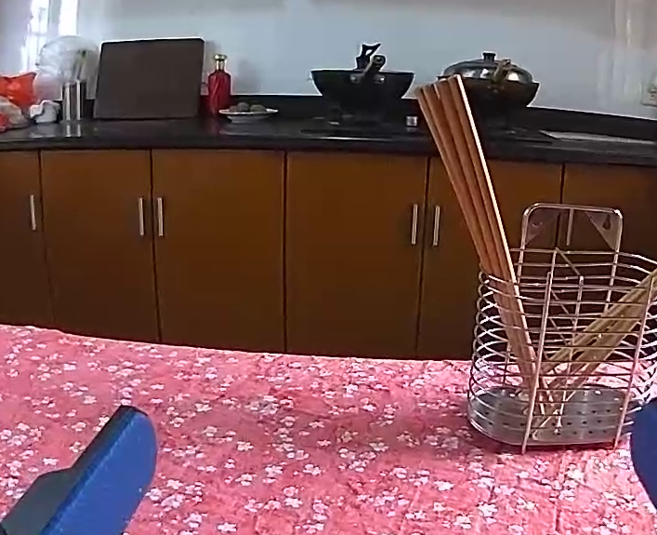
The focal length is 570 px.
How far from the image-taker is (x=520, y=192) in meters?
1.456

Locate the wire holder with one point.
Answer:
[570,354]

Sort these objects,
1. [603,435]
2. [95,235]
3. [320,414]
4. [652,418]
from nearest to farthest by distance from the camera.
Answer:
[652,418]
[603,435]
[320,414]
[95,235]

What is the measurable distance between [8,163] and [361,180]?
3.470 ft

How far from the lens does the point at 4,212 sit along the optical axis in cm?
155.8

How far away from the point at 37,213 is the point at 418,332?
117.2 cm

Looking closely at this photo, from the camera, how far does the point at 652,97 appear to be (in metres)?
1.865

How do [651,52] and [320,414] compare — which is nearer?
[320,414]

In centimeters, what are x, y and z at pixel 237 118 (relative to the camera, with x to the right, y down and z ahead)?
(-30.3, -48.0, 181.6)

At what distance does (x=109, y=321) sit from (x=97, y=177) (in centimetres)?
42.7

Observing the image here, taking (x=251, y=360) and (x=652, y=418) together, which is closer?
(x=652, y=418)

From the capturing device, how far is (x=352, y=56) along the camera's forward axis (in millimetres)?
1910

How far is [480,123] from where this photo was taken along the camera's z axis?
165.3 cm

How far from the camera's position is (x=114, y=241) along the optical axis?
61.29 inches

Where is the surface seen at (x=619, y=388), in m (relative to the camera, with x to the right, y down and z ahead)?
(0.242, 0.105, 0.432)

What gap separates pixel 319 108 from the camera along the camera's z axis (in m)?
1.954

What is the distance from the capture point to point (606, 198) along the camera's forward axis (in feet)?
4.736

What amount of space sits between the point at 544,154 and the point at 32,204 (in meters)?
1.467
